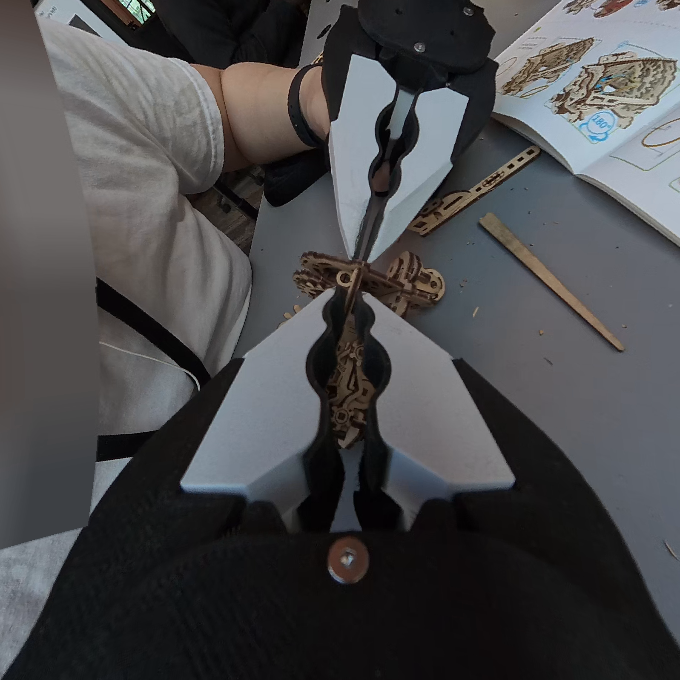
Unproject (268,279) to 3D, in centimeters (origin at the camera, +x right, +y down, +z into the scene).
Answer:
(-6.8, -6.2, 33.7)

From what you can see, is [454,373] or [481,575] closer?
[481,575]

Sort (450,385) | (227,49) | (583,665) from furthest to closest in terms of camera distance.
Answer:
(227,49) → (450,385) → (583,665)

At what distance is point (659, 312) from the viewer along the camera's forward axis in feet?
0.413

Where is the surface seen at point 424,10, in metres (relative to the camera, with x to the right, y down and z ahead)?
(0.045, -0.173, 0.166)

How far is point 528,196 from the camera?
183 mm

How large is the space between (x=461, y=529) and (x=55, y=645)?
0.198 ft

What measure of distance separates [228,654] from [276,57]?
1067mm

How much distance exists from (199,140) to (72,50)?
4.15 inches

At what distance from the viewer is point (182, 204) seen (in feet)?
1.018

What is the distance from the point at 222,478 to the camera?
6.8cm

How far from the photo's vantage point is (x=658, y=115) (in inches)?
5.98

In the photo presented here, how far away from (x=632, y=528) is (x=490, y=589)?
0.328 ft

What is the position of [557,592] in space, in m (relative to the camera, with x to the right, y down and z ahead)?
(0.030, 0.034, 0.048)

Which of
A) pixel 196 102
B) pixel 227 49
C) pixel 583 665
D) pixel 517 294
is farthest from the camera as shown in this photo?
pixel 227 49

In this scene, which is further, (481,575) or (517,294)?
(517,294)

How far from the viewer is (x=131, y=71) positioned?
289 millimetres

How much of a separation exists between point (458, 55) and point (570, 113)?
0.067 m

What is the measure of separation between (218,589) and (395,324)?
0.258 ft

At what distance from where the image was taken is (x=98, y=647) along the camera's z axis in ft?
0.151

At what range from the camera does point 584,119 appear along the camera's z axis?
0.542 feet

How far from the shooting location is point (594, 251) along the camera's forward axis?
15.0 centimetres
